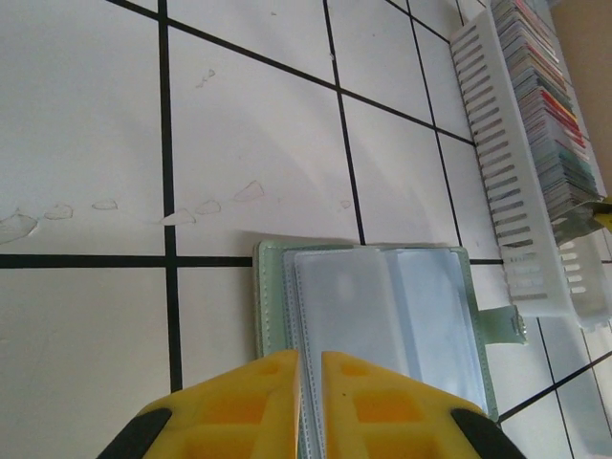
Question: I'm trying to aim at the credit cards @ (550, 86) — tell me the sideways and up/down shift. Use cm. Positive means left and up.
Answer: -19.3, +4.3

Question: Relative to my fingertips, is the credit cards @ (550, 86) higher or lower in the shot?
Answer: higher

